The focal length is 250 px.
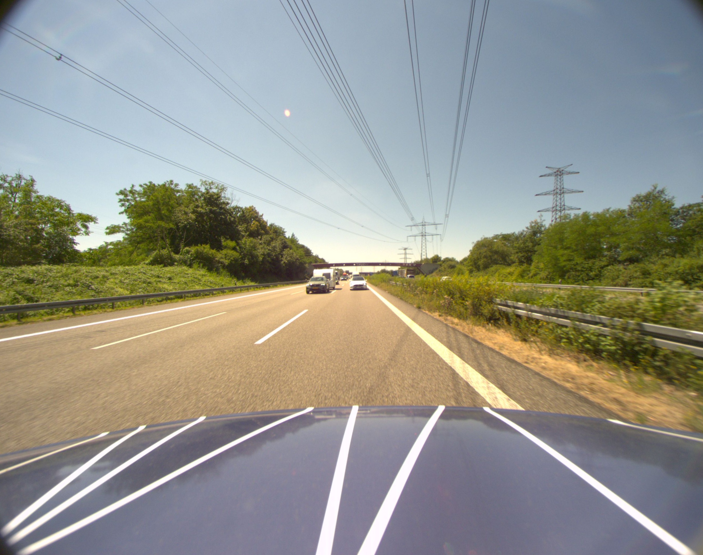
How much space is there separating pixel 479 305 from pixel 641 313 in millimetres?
4292

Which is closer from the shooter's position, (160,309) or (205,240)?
(160,309)

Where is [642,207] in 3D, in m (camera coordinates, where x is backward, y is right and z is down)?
(-26.78, 31.24, -7.49)

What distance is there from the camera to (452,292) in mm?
10399

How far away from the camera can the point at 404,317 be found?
994cm

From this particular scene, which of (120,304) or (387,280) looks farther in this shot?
(387,280)

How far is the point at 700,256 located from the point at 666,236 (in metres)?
3.47

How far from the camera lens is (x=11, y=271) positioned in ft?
49.5

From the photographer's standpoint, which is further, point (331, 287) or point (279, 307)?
point (331, 287)

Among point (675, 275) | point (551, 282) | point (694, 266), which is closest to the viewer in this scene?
point (694, 266)

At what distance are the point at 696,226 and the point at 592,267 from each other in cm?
843

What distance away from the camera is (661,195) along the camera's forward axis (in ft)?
87.4

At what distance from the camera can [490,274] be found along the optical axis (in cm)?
5673

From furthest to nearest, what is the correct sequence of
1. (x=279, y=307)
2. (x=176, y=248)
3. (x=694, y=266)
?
(x=176, y=248)
(x=694, y=266)
(x=279, y=307)

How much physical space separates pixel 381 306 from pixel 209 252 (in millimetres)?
33565

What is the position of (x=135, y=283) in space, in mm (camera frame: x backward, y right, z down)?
(-20513, -17129, 515)

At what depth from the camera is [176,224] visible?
136ft

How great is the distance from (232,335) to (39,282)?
16502 mm

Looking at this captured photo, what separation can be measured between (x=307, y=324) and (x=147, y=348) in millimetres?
4366

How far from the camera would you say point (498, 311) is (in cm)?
721

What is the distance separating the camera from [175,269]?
97.2 ft

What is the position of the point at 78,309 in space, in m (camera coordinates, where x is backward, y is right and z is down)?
(-14.36, -15.10, 1.79)

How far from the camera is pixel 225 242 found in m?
40.1
